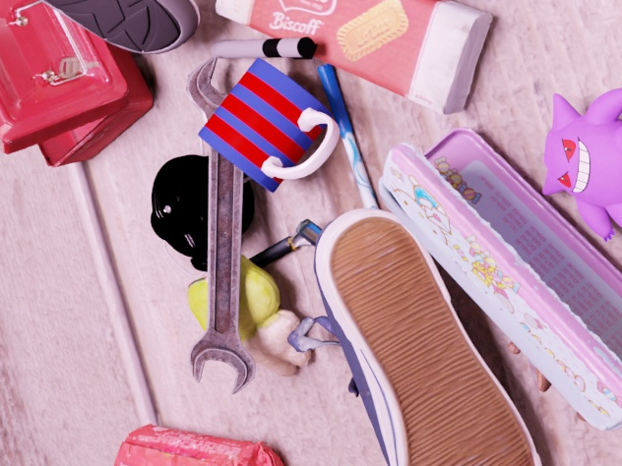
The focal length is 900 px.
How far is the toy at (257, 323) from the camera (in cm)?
76.5
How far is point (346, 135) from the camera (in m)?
0.701
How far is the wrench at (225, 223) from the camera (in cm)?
73.4
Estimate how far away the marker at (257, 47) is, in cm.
71.7
